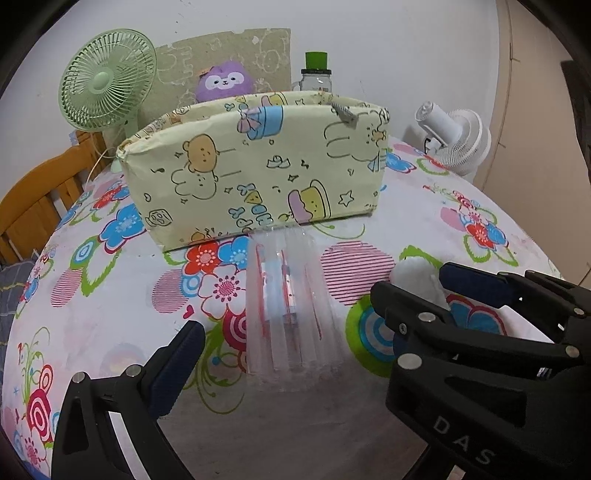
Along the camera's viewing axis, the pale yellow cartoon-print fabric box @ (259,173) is 142 millimetres out.
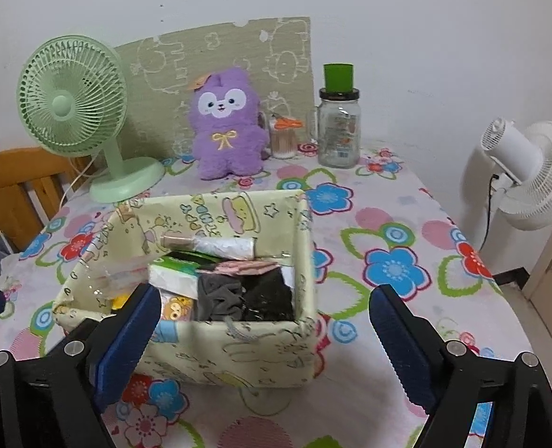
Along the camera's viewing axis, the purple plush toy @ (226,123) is 488 millimetres out.
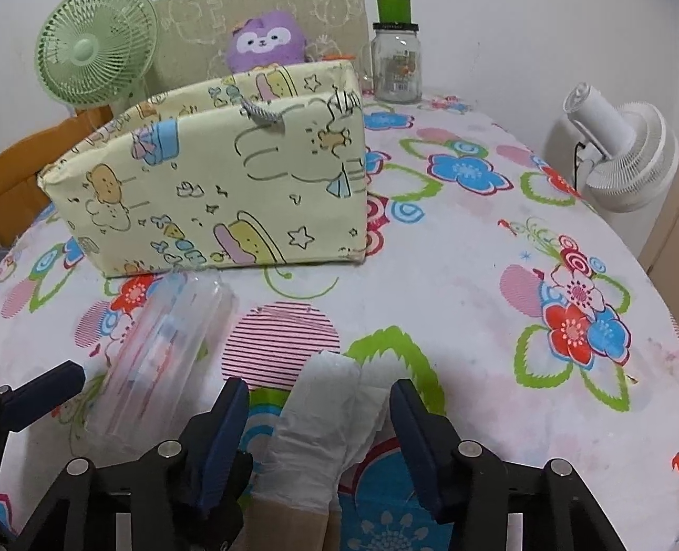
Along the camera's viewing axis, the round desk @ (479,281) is 174 millimetres out.
